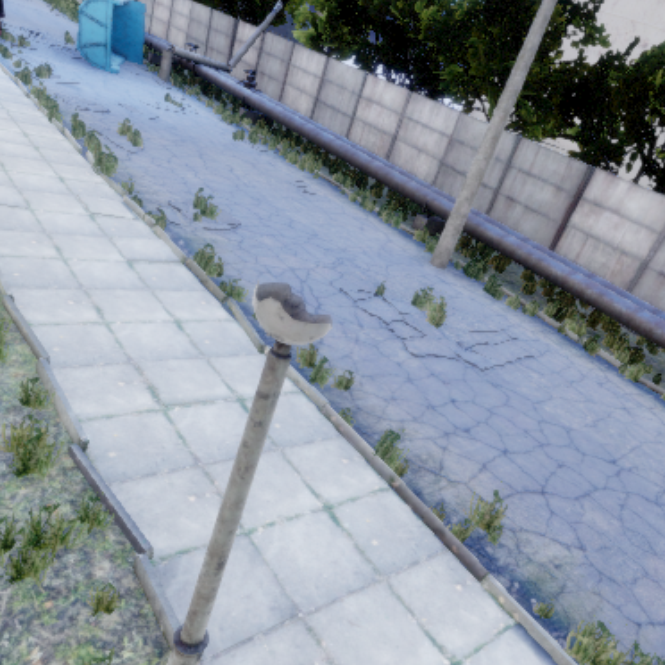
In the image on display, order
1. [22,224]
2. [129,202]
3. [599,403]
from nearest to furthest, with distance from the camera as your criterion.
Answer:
[22,224], [599,403], [129,202]

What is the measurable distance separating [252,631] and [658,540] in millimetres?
5909

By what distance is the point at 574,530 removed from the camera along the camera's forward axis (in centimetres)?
708

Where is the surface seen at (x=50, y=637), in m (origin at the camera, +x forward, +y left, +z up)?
(4.07, 2.00, -2.18)

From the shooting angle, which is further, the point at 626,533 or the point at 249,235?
the point at 249,235

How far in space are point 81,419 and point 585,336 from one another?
41.6 feet

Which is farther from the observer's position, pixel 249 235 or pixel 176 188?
pixel 176 188

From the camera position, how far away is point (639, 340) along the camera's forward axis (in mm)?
15573

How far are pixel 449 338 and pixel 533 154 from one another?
408 inches

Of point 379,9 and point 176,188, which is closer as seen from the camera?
point 176,188

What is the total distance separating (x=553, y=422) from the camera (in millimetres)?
9636

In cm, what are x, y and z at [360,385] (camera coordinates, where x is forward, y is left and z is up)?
(870, -45, -82)

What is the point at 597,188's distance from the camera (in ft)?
57.0

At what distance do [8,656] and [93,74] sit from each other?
25.8 metres

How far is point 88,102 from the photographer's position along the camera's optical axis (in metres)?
19.8

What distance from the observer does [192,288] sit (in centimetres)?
985

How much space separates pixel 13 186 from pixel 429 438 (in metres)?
9.14

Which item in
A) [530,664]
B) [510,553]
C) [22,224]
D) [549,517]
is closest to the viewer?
[530,664]

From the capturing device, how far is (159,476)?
5.78 m

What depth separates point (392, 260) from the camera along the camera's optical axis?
598 inches

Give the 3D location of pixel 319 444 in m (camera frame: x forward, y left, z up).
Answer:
(7.06, 0.15, -1.40)

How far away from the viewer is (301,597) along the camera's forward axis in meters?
4.97

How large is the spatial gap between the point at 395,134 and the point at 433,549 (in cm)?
2061
